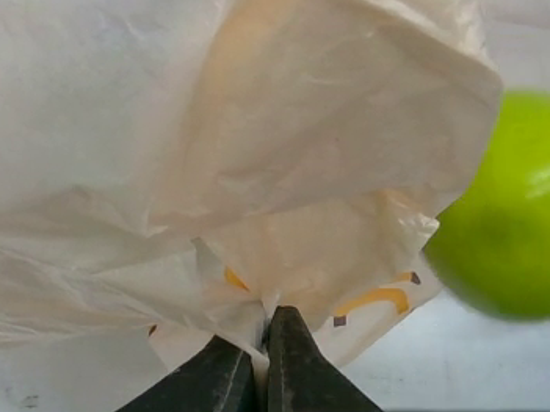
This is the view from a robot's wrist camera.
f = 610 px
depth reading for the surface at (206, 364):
10.1 cm
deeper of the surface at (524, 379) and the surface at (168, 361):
the surface at (524, 379)
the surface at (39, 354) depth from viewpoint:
31.1 cm
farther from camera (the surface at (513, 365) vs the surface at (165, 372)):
the surface at (513, 365)
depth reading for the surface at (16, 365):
30.6 cm
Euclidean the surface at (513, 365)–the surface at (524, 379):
1.2 cm
